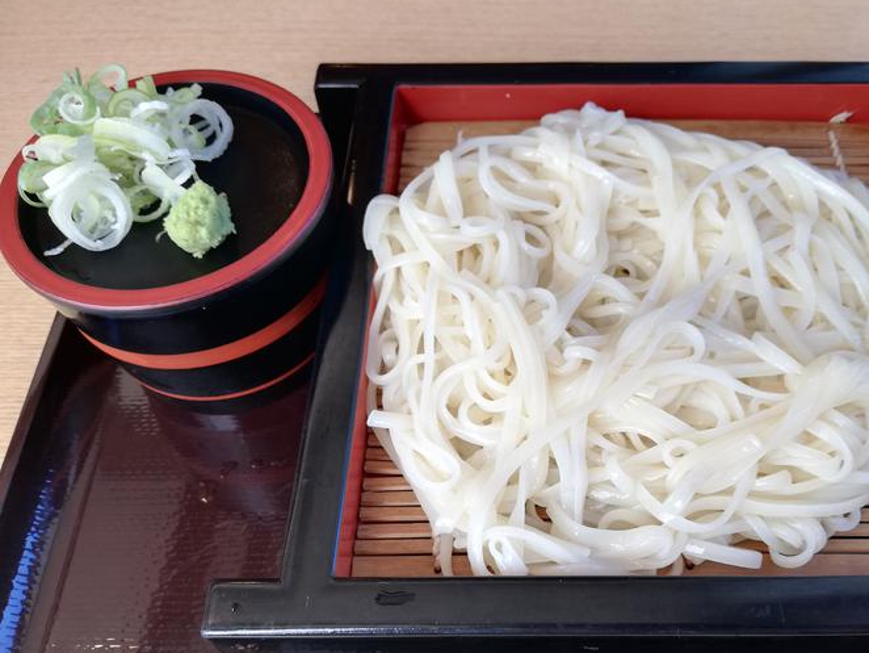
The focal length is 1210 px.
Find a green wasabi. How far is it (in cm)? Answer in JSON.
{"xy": [200, 220], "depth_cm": 34.5}
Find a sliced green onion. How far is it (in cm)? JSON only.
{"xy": [126, 159], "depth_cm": 35.7}
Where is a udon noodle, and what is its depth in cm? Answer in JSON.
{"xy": [639, 350], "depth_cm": 35.5}
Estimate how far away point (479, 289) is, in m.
0.364
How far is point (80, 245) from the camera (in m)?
0.354
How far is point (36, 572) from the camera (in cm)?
37.3
